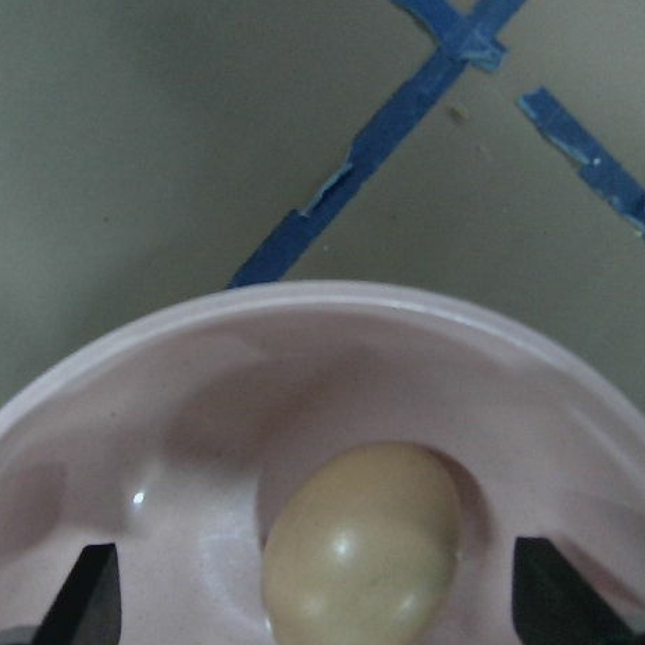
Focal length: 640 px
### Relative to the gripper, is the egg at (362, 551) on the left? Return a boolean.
False

